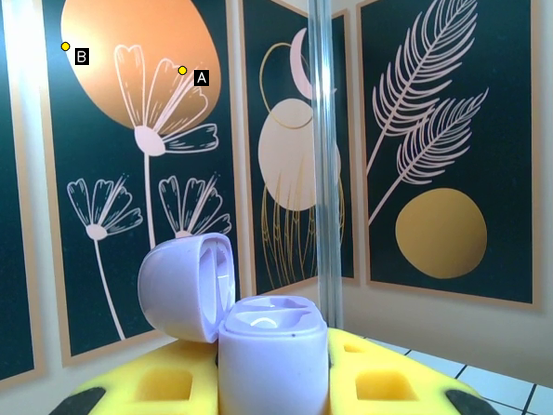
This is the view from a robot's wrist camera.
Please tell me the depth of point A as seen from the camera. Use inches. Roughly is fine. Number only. 24
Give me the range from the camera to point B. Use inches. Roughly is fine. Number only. 19
